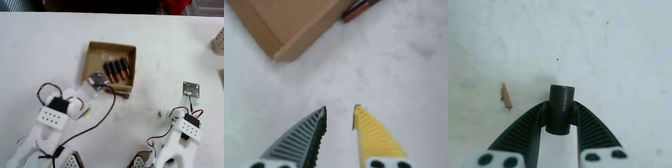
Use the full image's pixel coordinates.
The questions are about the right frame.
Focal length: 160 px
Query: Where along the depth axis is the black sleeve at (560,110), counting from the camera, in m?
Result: 0.115
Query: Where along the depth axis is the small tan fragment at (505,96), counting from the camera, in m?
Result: 0.130
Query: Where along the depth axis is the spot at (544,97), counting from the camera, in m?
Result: 0.134
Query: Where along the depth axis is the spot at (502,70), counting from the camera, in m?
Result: 0.128
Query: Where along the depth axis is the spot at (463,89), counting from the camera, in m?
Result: 0.128
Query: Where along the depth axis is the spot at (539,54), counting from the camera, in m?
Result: 0.129
